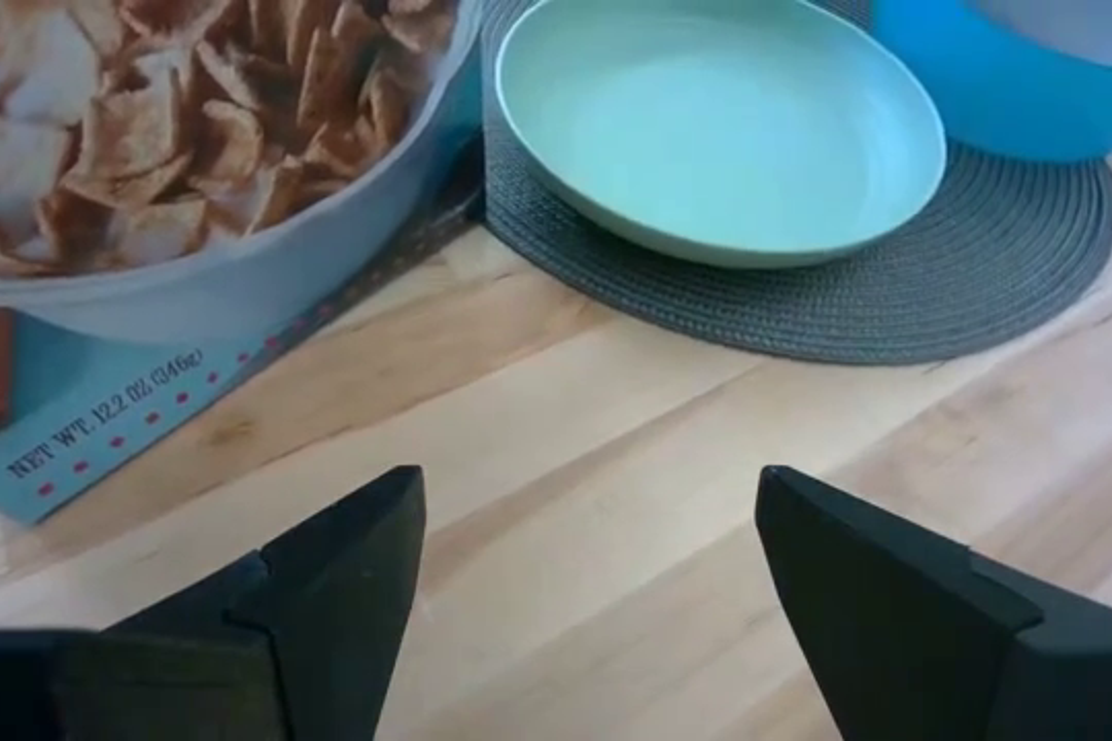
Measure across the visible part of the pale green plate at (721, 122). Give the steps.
True size ≈ 18.6 cm
Edge pixels: (515, 133), (942, 133)
Apparent size = 942 − 515 = 427 px
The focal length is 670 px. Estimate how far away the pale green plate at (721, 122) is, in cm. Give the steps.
Distance from the camera = focal length × true size ÷ apparent size = 670 × 18.6 ÷ 427 = 29.2 cm
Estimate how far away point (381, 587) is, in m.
0.084
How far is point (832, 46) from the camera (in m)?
0.331
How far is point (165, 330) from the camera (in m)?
0.191
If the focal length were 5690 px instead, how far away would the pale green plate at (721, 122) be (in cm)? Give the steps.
Distance from the camera = focal length × true size ÷ apparent size = 5690 × 18.6 ÷ 427 = 247.9 cm
